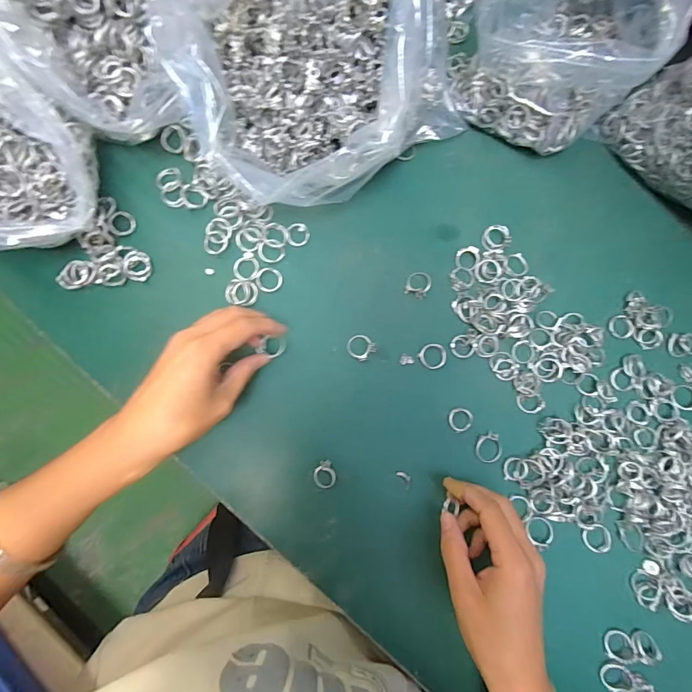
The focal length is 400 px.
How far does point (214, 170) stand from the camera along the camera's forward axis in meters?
0.35

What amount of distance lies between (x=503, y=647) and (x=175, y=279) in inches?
14.52

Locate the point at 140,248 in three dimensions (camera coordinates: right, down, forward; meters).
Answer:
(-0.183, -0.087, 0.353)

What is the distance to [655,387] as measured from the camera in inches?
14.14

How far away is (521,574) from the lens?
25.7 cm

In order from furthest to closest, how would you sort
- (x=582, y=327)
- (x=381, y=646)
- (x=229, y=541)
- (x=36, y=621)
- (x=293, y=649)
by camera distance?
(x=36, y=621)
(x=229, y=541)
(x=582, y=327)
(x=381, y=646)
(x=293, y=649)

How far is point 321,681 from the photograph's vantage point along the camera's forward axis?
8.62 inches

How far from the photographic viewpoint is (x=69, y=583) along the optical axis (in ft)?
3.33

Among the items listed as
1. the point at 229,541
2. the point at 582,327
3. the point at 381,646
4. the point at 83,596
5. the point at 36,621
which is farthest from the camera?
the point at 83,596

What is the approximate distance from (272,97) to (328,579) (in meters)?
0.39

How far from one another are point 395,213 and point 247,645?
348 millimetres

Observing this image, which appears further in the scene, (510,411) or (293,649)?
(510,411)

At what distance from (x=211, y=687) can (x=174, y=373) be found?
0.17m

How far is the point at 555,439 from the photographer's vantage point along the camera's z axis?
0.34 m

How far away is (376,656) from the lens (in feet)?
1.05

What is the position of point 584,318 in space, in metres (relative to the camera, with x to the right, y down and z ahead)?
(0.220, -0.025, 0.364)

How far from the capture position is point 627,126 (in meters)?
0.38

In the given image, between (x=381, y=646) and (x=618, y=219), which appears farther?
(x=618, y=219)

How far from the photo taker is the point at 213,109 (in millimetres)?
275

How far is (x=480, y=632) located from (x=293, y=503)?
0.529 ft

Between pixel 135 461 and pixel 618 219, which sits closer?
pixel 135 461

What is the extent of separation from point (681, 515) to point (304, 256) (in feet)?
1.31

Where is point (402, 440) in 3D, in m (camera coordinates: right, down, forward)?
(0.049, 0.081, 0.341)
